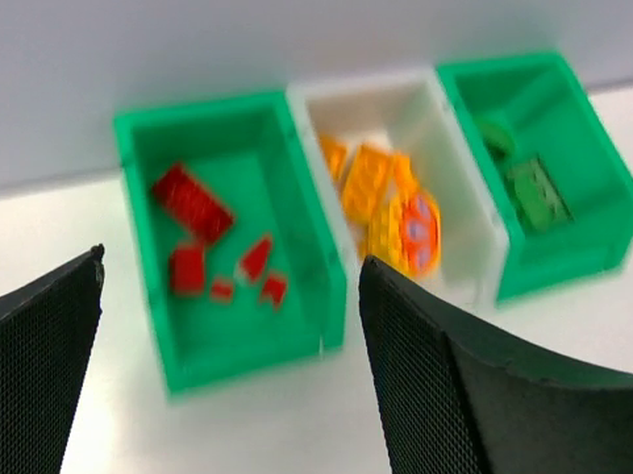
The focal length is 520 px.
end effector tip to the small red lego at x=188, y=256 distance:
21 centimeters.
